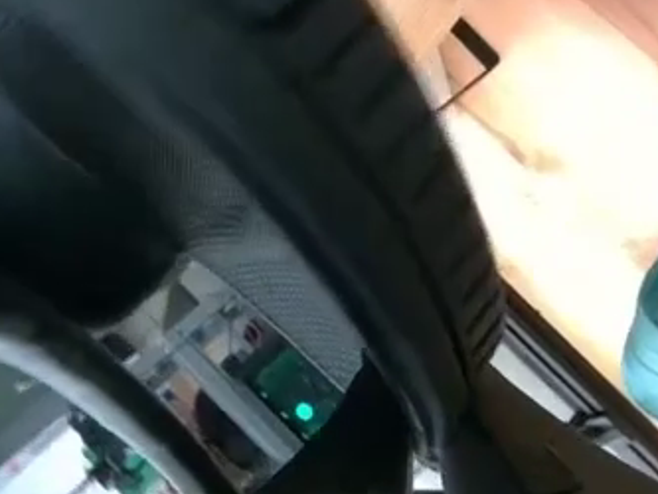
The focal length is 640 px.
measured depth of the spot at 530,85: 34 cm
Euclidean distance the spot at 637,479 to the spot at 530,85: 31 cm
depth reading for the spot at 384,491: 6 cm
the spot at 637,479 z-depth: 6 cm
the spot at 625,44 z-depth: 29 cm
